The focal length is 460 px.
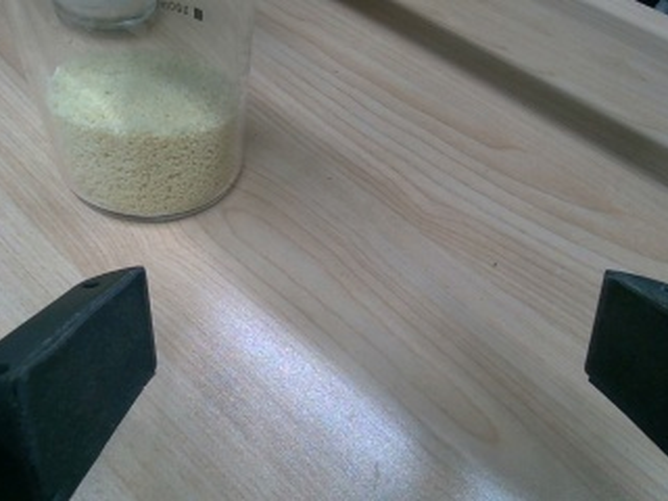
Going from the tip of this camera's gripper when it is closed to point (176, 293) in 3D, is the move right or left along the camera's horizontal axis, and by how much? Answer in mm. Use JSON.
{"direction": "left", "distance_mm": 51}

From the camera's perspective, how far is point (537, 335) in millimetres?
142

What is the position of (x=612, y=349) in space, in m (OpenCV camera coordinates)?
(0.051, 0.018, 0.083)

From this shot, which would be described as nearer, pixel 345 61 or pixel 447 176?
pixel 447 176

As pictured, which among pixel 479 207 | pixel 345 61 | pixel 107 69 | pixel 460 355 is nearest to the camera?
pixel 107 69

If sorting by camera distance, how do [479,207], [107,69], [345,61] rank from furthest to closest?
[345,61], [479,207], [107,69]

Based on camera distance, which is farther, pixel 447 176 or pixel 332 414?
pixel 447 176

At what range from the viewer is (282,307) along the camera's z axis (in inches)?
5.06

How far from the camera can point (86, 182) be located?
128mm

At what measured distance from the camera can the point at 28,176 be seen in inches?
5.47

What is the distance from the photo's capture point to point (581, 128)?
9.20 inches

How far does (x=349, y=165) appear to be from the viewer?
17.5 cm

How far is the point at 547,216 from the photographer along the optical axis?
181mm

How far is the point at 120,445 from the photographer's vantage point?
9.8 cm

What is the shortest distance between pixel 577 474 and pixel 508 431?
0.019 m

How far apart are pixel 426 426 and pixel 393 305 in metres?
0.036

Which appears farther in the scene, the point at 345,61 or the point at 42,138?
the point at 345,61

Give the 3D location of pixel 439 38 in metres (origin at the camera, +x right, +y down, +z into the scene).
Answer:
(0.062, -0.124, 0.265)

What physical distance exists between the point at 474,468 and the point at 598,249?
107mm

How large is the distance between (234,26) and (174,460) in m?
0.104

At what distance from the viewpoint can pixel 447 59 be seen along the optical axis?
25.1cm

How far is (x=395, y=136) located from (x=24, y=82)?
145 mm

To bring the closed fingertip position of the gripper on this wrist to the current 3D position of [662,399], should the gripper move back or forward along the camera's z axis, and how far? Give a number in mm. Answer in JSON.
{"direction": "back", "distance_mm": 39}

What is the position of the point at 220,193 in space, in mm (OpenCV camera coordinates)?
(-36, -18, 145)

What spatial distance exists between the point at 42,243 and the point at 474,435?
0.128 m

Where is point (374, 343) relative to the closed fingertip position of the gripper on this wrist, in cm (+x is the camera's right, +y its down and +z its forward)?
(0.4, 2.0, 1.5)

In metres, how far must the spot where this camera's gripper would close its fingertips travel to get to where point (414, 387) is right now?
0.034
